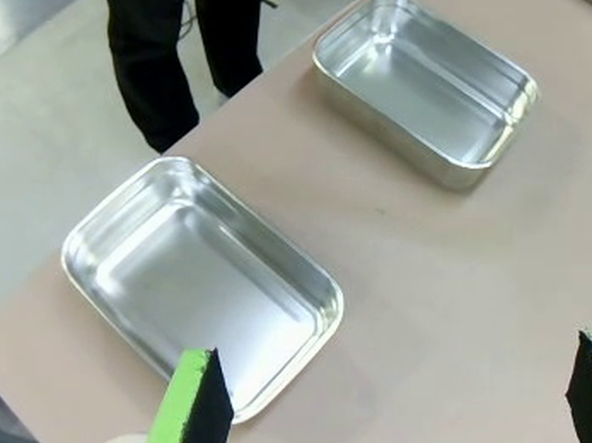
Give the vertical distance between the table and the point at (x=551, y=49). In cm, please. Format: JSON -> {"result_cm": 0.0}
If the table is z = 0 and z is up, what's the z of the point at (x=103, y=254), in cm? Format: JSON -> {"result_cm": 1.6}
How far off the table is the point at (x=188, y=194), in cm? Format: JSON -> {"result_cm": 2.4}
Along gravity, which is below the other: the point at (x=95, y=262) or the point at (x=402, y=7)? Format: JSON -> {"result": "point at (x=95, y=262)"}
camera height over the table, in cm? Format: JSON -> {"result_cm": 45.6}
